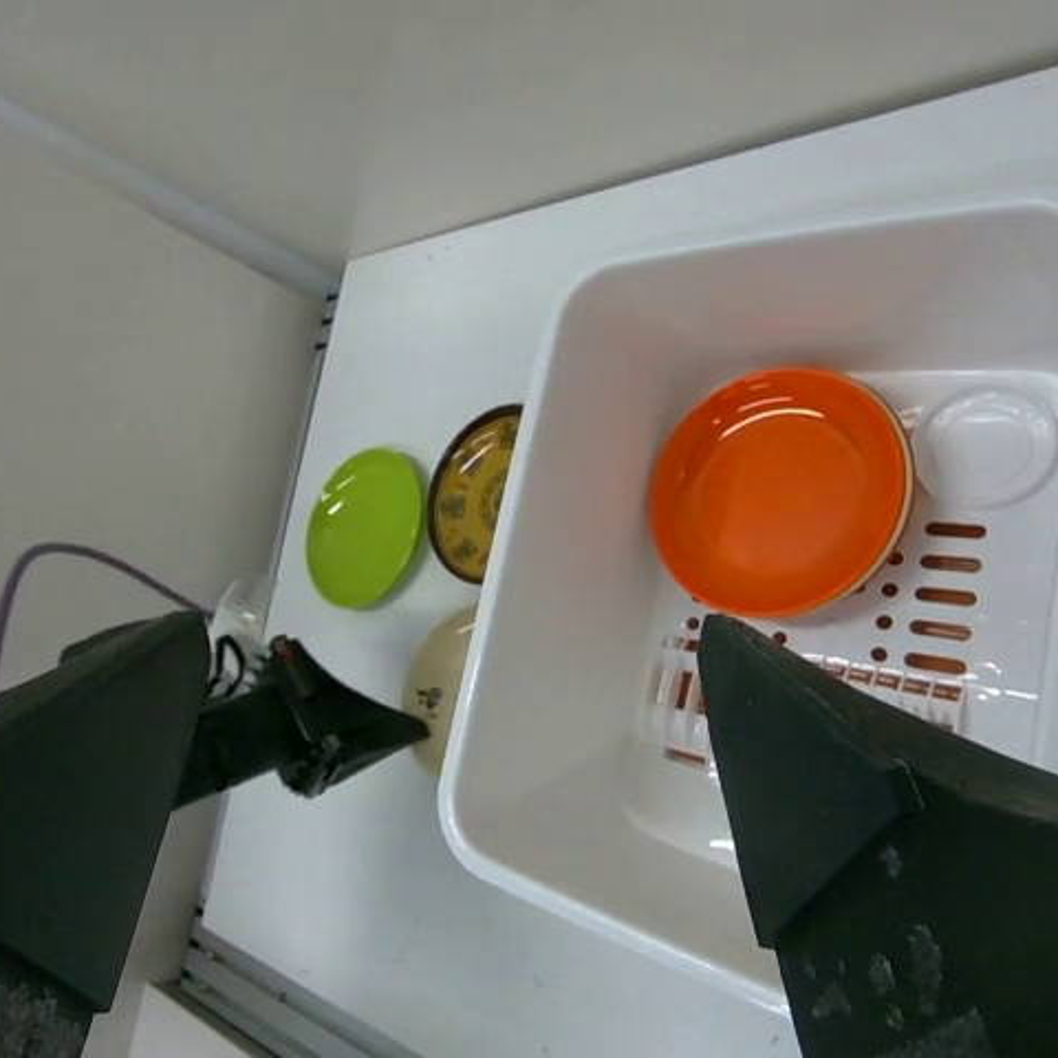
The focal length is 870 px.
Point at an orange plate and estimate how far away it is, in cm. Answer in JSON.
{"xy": [783, 479], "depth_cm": 51.0}
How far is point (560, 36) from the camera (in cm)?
56.6
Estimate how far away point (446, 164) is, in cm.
73.6
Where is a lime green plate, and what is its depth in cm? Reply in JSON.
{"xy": [366, 516], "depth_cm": 80.6}
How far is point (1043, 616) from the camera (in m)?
0.430
